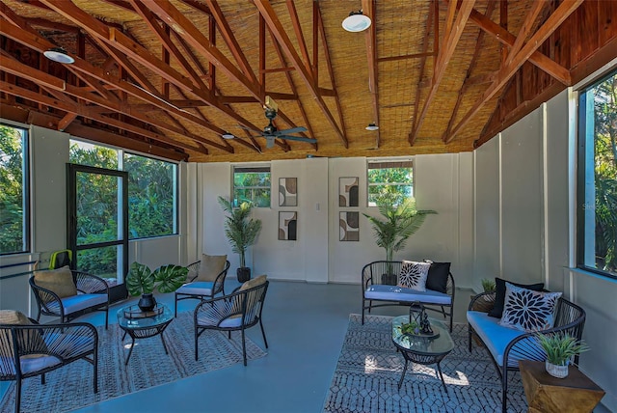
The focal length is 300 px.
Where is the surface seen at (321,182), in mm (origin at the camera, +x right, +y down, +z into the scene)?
(302, -549, 6867)

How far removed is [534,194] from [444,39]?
221 centimetres

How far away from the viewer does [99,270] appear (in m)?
5.19

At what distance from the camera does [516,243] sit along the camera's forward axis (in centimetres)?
408

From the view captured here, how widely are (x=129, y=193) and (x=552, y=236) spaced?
22.1 ft

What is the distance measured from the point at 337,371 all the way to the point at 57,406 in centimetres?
246

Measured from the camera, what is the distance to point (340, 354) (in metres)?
3.36

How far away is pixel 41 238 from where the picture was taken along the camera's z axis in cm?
423

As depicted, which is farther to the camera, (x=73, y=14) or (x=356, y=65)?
(x=356, y=65)

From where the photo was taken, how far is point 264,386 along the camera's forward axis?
2770mm

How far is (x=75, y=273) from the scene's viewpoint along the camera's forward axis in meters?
4.33

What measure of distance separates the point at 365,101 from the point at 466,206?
3069mm

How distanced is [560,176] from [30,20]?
599cm

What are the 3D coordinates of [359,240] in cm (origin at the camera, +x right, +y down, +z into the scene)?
(116, 78, 678)

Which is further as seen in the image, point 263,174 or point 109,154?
point 263,174

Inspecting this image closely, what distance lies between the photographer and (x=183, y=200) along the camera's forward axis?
735 centimetres

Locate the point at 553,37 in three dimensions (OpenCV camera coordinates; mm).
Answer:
(2651, -1828, 3193)

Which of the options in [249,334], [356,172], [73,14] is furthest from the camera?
[356,172]

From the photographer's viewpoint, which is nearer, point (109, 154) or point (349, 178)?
point (109, 154)

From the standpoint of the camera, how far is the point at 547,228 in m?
3.25

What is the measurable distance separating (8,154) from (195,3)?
3.22 meters

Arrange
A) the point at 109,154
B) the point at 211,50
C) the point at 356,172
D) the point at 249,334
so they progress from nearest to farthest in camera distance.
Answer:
the point at 211,50, the point at 249,334, the point at 109,154, the point at 356,172

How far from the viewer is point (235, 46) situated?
125 inches
